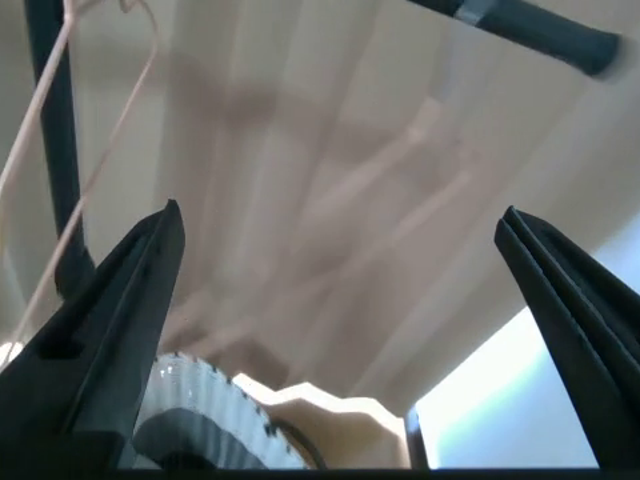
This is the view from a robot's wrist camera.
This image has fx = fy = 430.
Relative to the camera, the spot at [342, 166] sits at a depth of 0.663 meters.
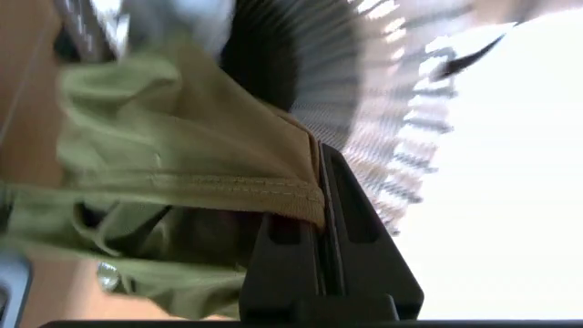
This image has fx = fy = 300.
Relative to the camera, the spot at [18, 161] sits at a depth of 0.457 meters.
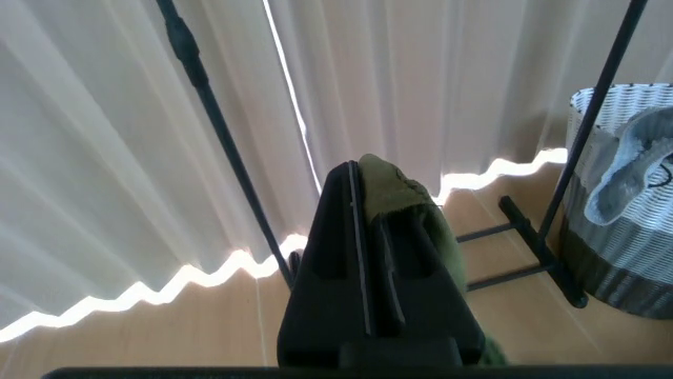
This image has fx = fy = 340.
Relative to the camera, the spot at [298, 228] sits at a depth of 1.141 meters.
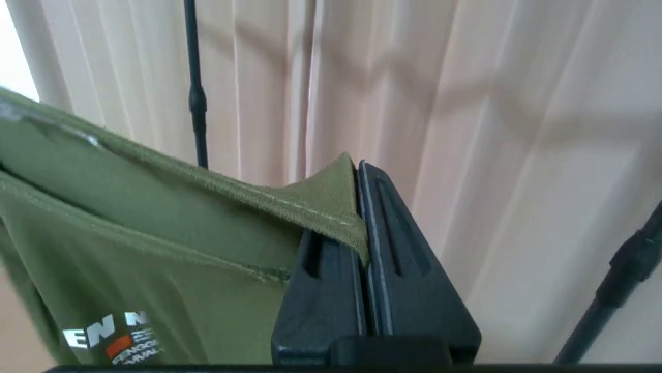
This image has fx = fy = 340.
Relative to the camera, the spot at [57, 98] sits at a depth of 1.294 meters.
